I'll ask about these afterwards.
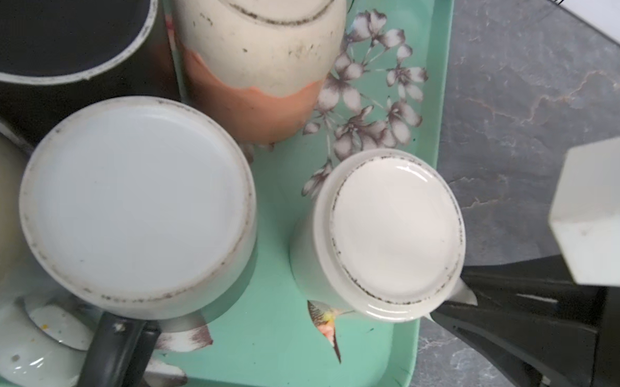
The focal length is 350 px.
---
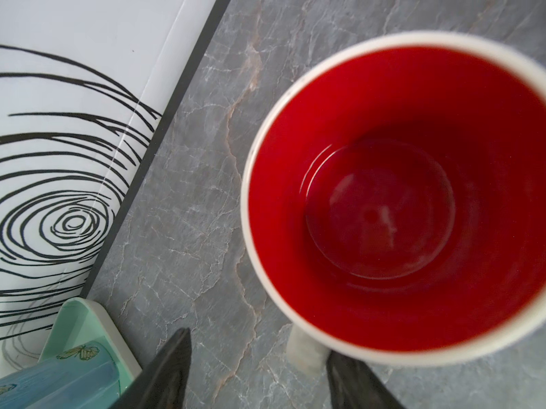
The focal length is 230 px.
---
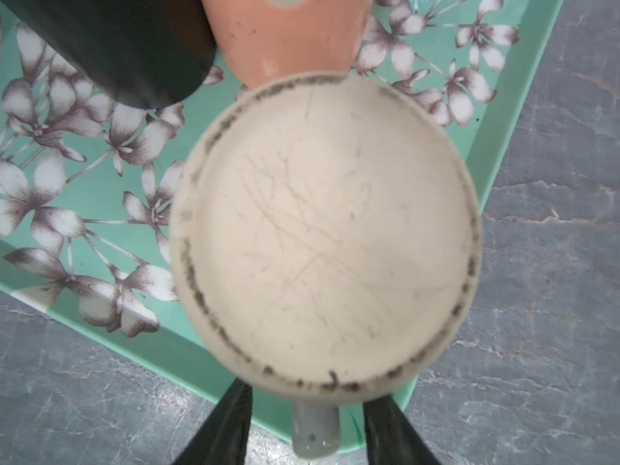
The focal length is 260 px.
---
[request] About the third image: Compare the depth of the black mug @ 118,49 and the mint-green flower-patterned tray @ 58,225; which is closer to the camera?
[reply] The black mug.
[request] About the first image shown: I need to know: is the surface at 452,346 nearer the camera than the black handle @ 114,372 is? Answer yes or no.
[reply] No.
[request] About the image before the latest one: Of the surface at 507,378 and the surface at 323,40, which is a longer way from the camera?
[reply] The surface at 323,40.
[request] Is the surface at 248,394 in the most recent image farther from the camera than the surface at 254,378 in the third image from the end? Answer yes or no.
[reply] No.
